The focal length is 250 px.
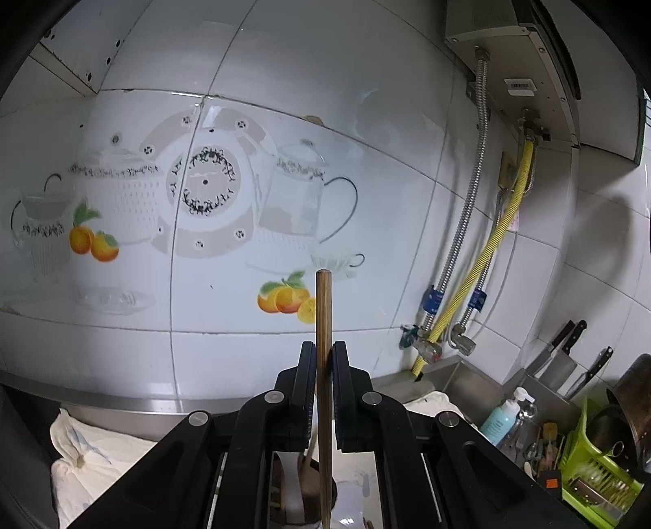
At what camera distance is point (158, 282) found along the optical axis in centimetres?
21.3

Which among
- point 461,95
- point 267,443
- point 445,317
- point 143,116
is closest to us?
point 267,443

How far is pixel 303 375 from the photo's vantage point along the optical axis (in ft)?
0.305

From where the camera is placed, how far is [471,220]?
419 mm

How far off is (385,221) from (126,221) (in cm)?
30.4

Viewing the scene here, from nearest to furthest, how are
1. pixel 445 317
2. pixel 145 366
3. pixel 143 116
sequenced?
1. pixel 143 116
2. pixel 145 366
3. pixel 445 317

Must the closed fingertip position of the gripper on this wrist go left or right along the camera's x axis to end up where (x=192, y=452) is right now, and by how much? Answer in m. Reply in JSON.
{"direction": "left", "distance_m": 0.037}

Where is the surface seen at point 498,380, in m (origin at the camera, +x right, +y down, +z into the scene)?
(0.434, 0.247, 0.489)

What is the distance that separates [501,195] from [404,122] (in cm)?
28.0

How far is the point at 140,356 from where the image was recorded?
0.226 m

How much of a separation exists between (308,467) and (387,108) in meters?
0.454

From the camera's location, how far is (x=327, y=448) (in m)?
0.111

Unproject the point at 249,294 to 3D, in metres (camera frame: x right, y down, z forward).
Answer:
(-0.085, 0.014, 0.269)

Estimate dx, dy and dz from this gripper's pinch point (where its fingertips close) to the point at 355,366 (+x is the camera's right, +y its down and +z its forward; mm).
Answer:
(49, 106, 273)

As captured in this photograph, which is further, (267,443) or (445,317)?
(445,317)

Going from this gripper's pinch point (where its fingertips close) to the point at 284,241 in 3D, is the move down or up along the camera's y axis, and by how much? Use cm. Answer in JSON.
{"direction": "up", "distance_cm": 7.9}

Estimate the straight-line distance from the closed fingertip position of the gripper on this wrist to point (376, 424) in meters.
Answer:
0.063

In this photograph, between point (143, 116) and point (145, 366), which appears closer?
point (143, 116)

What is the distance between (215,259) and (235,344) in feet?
0.358

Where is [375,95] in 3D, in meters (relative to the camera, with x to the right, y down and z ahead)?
(0.061, -0.232, 0.243)

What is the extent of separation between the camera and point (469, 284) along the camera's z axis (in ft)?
1.320

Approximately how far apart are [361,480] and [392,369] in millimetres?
226

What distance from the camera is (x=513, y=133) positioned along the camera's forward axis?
1.339 feet

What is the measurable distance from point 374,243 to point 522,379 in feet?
2.256

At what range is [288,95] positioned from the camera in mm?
203

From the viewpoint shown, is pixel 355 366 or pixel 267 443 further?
pixel 355 366

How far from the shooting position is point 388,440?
0.198ft
